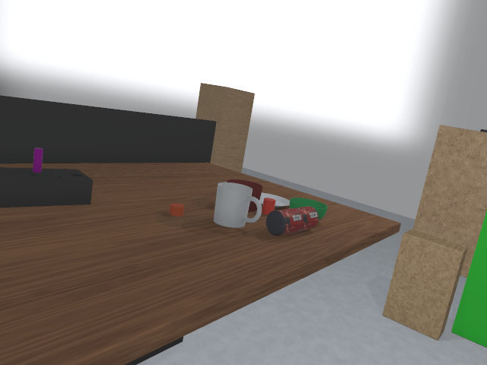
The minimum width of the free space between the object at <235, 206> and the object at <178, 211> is 6.5 cm.
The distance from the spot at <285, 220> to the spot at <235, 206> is 10.9 cm.
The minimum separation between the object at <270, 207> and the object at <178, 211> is 21.2 cm.
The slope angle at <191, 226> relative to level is 0°.
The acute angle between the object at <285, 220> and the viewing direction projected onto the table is 43°.
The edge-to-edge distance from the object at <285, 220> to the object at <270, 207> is 7.8 cm.
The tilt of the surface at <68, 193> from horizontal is 90°.
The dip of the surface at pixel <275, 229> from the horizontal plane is 88°.
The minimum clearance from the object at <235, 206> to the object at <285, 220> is 1.9 cm.
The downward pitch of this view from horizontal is 11°.
